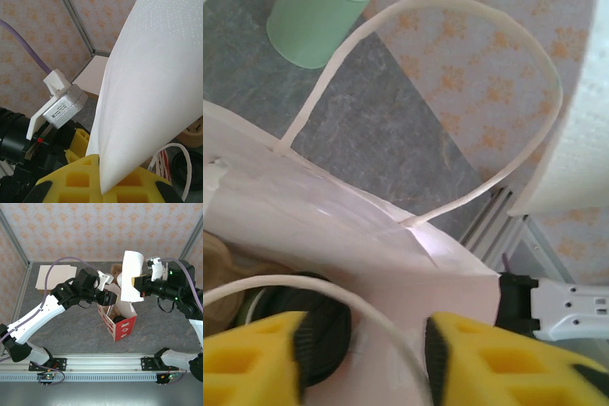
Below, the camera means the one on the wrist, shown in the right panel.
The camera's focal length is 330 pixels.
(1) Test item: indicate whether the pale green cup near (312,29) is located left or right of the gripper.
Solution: left
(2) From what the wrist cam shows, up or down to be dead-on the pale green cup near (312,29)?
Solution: up
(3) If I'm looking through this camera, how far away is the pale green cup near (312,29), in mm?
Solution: around 436 mm
